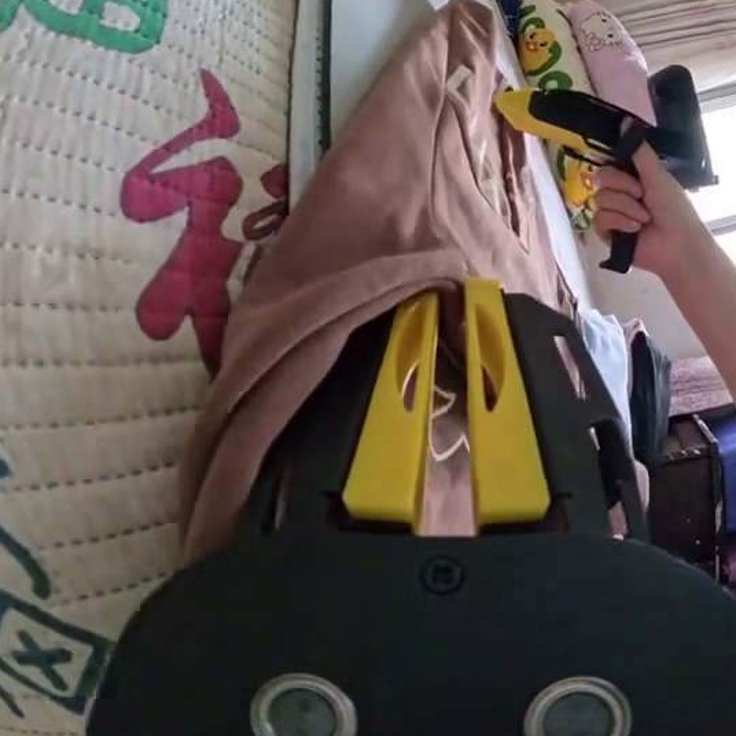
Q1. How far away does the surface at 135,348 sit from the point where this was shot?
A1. The surface at 135,348 lies at roughly 3.6 in from the camera.

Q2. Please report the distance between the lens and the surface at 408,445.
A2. Relative to the camera, the surface at 408,445 sits at a depth of 3.1 in.

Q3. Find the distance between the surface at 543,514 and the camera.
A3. Looking through the camera, the surface at 543,514 is about 2.5 in away.

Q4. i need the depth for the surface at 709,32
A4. The surface at 709,32 sits 31.9 in from the camera.

